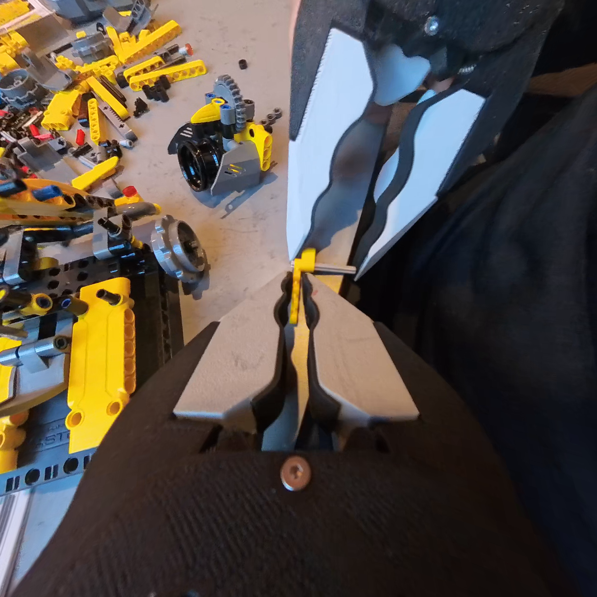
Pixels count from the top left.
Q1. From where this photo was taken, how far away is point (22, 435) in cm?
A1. 10.6 cm

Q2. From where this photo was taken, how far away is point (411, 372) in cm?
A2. 7.6 cm

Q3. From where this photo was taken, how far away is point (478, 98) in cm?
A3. 10.7 cm

